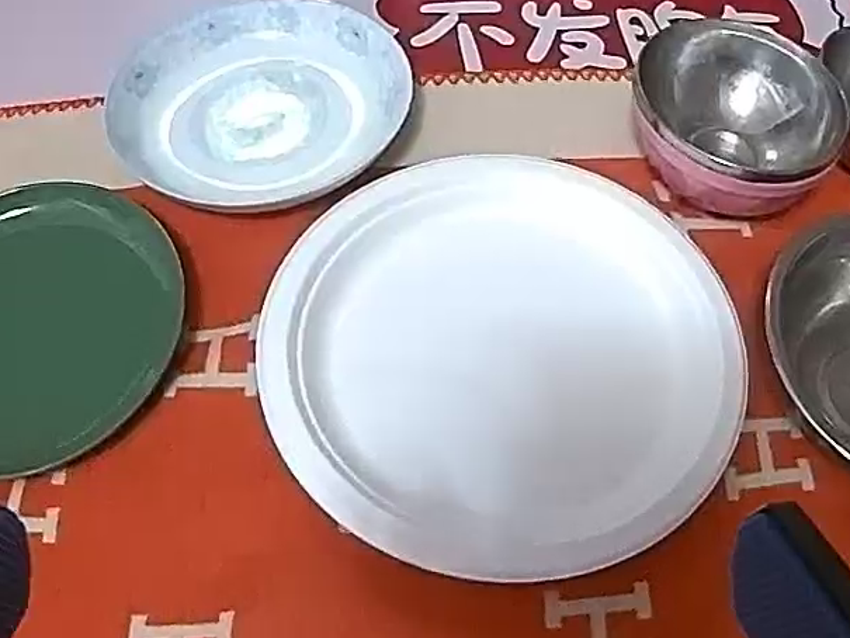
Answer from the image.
<question>From this view, does the big white plate at (498, 359) appear wider than 50 centimeters? Write 1 for yes and 0 for no.</question>
<answer>0</answer>
<question>To put the big white plate at (498, 359) where the wide steel bowl at (731, 99) is, should it go right or left in the photo?</question>
<answer>Right</answer>
<question>Up or down in the image: which way must the big white plate at (498, 359) move to reach the wide steel bowl at (731, 99)?</question>
<answer>Up</answer>
